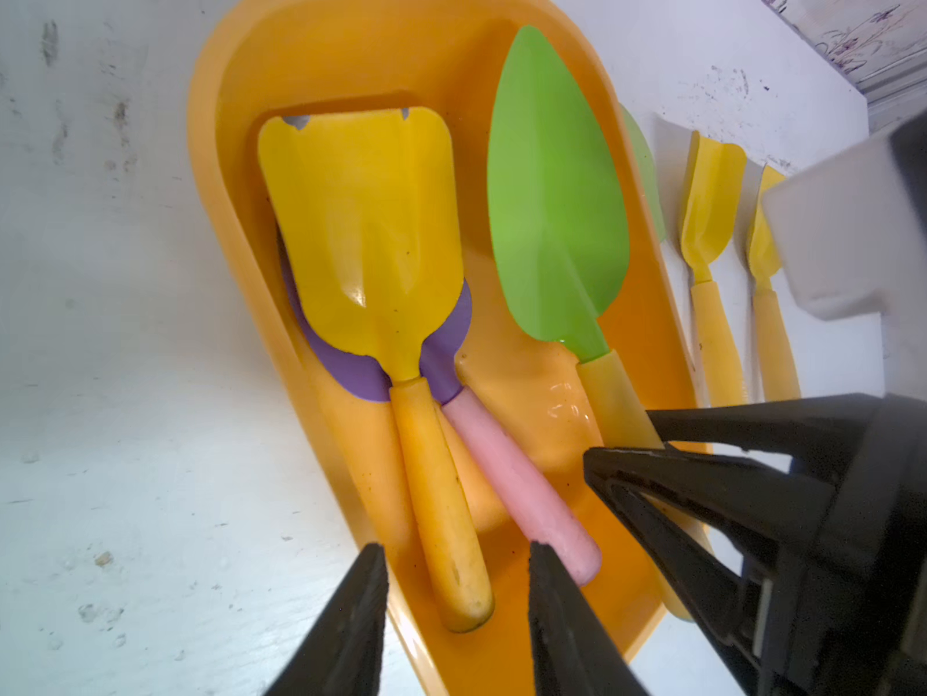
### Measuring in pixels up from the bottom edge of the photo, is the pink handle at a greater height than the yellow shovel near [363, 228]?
no

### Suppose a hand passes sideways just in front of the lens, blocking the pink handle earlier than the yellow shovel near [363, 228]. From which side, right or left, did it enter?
right

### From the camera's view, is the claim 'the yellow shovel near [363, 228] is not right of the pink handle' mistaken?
no

